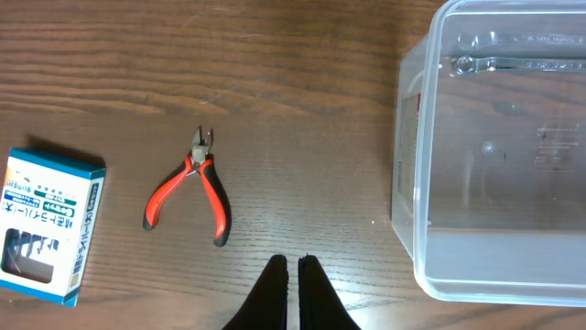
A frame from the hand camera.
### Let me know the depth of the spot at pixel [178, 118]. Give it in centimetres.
Estimated at 27.8 centimetres.

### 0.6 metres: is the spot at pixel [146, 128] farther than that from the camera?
No

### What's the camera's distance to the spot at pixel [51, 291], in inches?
The camera is 10.9 inches from the spot at pixel [51, 291].

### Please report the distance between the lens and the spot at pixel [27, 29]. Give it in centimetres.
Approximately 27.2 centimetres.

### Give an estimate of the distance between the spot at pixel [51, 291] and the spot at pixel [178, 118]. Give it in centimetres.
They're about 20.3 centimetres apart.

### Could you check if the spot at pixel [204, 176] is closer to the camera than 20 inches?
Yes

